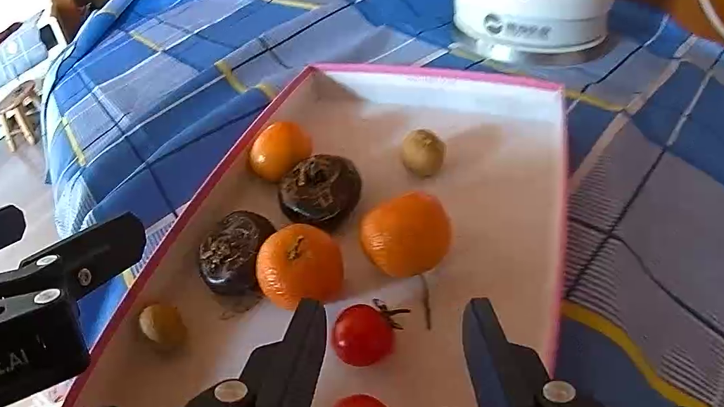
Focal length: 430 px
Query: Looking from the camera, where would a wedge on the orange at pixel column 280, row 150 stop it from drifting sideways into the small brownish-green fruit at pixel column 162, row 326, right or left?
(1) left
(2) right
Result: (1)
Query: If this shot were displayed unmirrored, unlike a selfie preview, is the small brownish-green fruit at pixel column 162, row 326 on the left or right of the orange at pixel column 280, row 150?
(1) left
(2) right
Result: (1)
